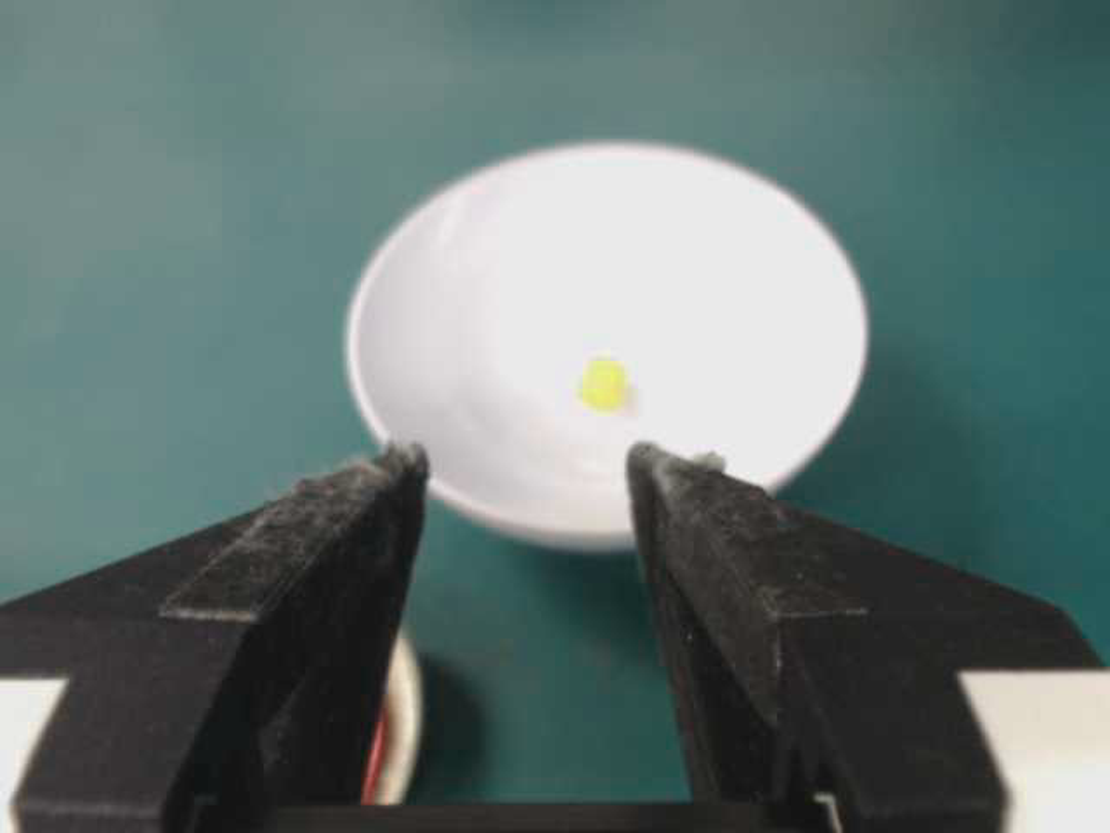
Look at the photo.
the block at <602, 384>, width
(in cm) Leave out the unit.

1.7

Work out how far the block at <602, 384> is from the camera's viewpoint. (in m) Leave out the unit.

0.376

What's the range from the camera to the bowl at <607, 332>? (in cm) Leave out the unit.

40.0

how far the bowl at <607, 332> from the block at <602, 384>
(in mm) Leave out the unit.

31

